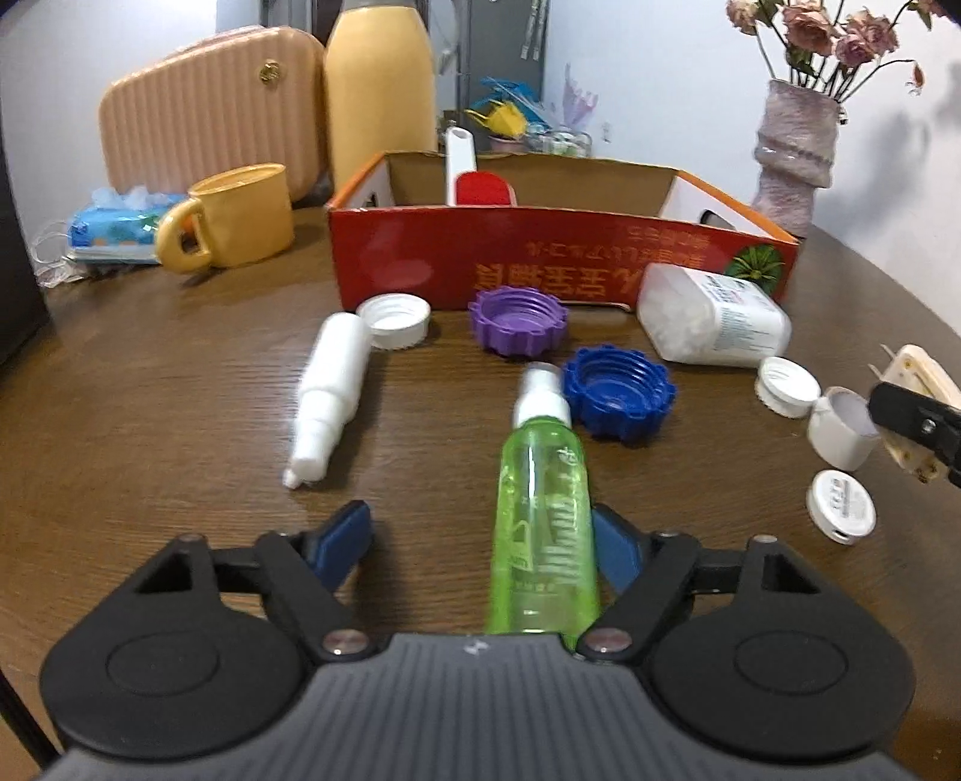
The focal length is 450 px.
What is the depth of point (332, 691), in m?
0.047
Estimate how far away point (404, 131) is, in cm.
45.3
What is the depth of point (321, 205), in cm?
50.0
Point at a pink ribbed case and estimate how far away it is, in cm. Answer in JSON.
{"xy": [195, 115], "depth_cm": 37.1}
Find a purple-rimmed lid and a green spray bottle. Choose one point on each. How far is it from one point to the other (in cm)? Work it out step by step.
Purple-rimmed lid: pixel (512, 321), depth ≈ 25.3 cm
Green spray bottle: pixel (542, 562), depth ≈ 11.8 cm
Gap across the image ≈ 9.0 cm
Depth gap = 25.3 − 11.8 = 13.5 cm
Straight-line distance = √(gap across the image² + depth gap²) = √(9.0² + 13.5²) = 16.2 cm
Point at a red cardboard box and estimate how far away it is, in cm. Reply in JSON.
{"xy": [585, 226], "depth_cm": 24.6}
